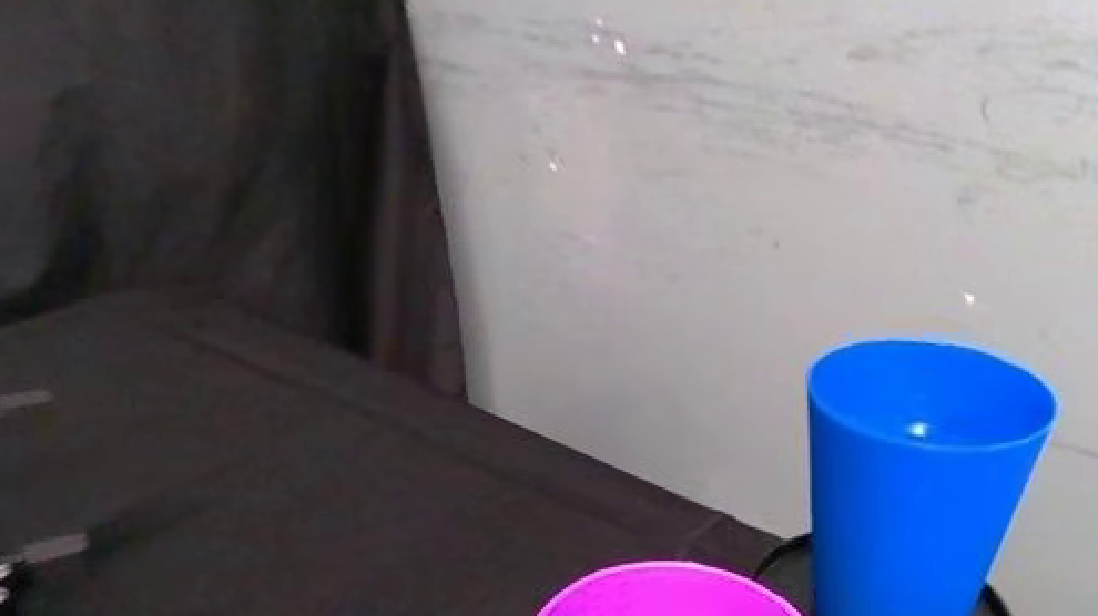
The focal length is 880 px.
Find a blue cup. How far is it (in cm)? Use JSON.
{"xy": [910, 519], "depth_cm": 22.0}
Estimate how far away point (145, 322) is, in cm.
70.6
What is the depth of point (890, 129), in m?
0.603
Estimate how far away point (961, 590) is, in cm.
23.5
